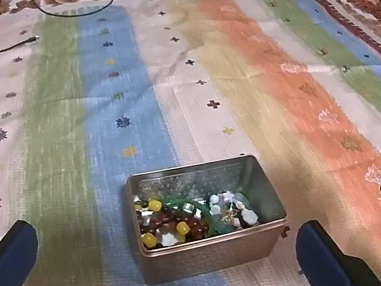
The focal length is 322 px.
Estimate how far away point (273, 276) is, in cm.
29.0
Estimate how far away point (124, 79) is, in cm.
53.6
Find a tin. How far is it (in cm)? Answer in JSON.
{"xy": [208, 251], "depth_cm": 26.8}
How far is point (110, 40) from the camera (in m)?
0.634
